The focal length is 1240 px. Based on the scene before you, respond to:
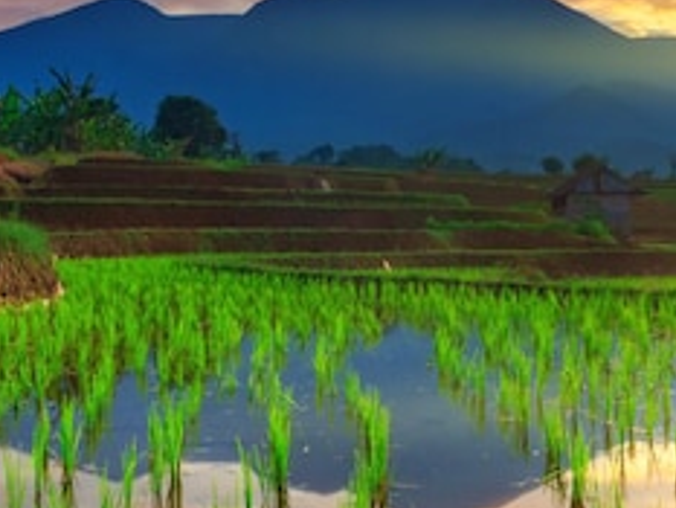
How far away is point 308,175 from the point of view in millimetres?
46750

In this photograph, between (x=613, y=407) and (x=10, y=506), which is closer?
(x=10, y=506)

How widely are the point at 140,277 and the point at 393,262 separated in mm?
9869

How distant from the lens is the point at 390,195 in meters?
43.3

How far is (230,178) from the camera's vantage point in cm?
4341

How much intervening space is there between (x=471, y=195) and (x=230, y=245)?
1840cm

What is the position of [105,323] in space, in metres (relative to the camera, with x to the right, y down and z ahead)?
(-2.58, 0.78, 14.20)

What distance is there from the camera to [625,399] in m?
8.95

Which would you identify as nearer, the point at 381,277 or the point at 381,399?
the point at 381,399

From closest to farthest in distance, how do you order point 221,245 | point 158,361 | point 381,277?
point 158,361 < point 381,277 < point 221,245

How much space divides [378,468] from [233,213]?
30172 millimetres

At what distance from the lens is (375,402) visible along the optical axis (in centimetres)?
905

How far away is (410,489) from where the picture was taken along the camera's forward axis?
7032 millimetres

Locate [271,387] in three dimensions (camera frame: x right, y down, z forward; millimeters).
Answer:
(-521, 1067, 10001)

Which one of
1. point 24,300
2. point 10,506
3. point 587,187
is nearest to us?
point 10,506

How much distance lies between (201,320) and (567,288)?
7918mm

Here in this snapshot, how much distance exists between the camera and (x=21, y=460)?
7660mm

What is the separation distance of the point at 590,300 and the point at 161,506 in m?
11.9

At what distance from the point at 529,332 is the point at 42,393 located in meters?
6.60

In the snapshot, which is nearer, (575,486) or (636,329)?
(575,486)

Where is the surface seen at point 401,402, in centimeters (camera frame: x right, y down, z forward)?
(52, 118, 992)

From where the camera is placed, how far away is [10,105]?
2234 inches

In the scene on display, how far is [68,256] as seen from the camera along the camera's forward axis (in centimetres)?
2976
